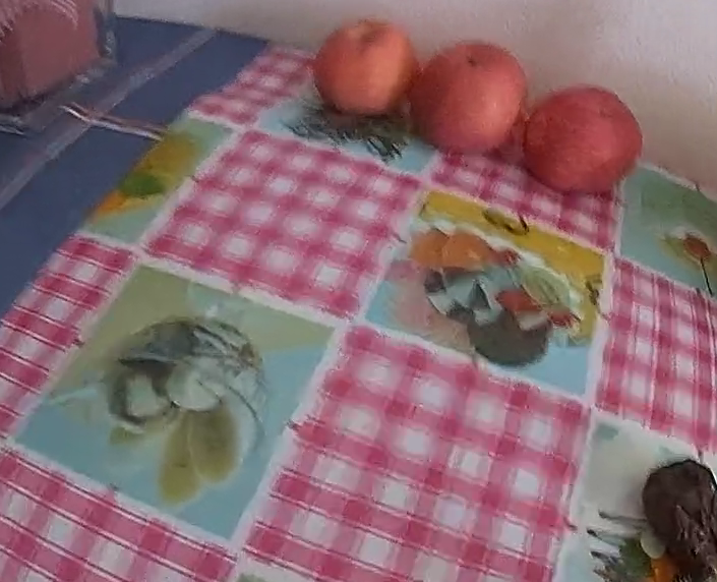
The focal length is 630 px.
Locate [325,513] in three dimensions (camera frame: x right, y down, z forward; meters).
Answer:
(-0.014, 0.088, 0.237)

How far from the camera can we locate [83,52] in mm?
427

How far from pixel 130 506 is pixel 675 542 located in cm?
22.9

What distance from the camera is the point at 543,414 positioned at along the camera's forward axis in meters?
0.274

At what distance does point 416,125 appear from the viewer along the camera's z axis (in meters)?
0.408

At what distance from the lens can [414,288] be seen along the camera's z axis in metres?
0.315

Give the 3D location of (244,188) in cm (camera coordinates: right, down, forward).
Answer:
(-6.6, -6.0, 35.6)

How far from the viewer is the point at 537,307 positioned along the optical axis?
31.6 cm

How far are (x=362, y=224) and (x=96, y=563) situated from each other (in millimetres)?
217

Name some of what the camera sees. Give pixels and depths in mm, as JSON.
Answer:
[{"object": "counter", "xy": [428, 416], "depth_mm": 270}]

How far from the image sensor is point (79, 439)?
0.248m

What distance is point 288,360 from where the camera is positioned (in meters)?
0.284

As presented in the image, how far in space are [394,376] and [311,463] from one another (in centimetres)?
5.7

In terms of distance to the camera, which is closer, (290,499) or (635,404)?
(290,499)

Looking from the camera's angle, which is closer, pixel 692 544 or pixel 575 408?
pixel 692 544

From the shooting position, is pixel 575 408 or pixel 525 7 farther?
pixel 525 7

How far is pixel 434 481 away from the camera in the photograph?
250 mm

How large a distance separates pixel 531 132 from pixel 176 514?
0.994 feet
